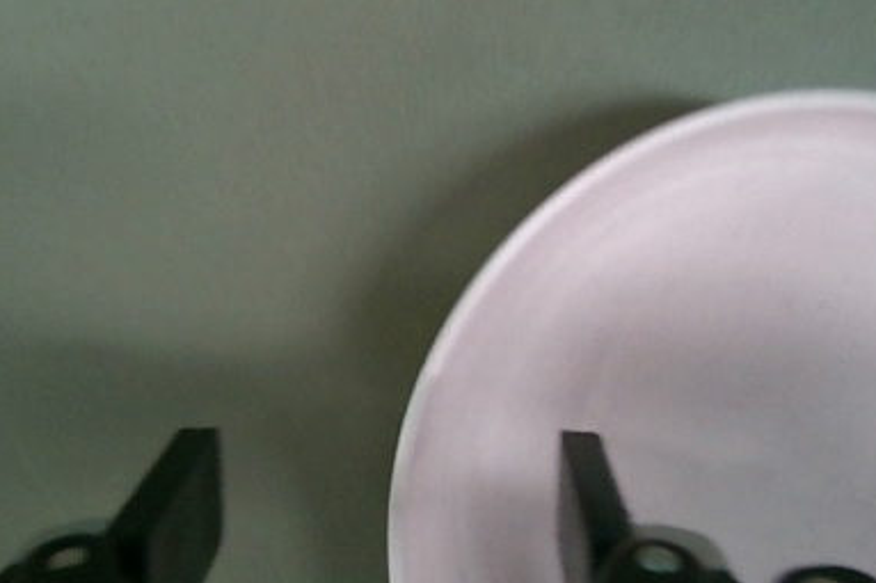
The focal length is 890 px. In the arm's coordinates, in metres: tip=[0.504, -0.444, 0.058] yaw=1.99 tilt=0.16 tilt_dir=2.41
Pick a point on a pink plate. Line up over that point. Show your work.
Pink plate: pixel (854, 339)
Where the gripper would land: (366, 409)
Error right in the picture ≈ 0.127 m
Error up in the picture ≈ 0.015 m
Picture right, in the arm's axes = (cos(yaw), sin(yaw)) = (cos(1.99), sin(1.99)) = (-0.407, 0.913)
Picture up, in the arm's axes = (-sin(yaw), cos(yaw)) = (-0.913, -0.407)
Move = error right × picture right + error up × picture up = 0.127 × (-0.407, 0.913) + 0.015 × (-0.913, -0.407) = (-0.065, 0.110) m
Target = tip + move = (0.504, -0.444) + (-0.065, 0.110) = (0.439, -0.334) m
Distance to move = √((-0.065)² + 0.110²) = 0.128 m
Lined up already (within 0.02 m)? 0.128 ≥ 0.02, so no
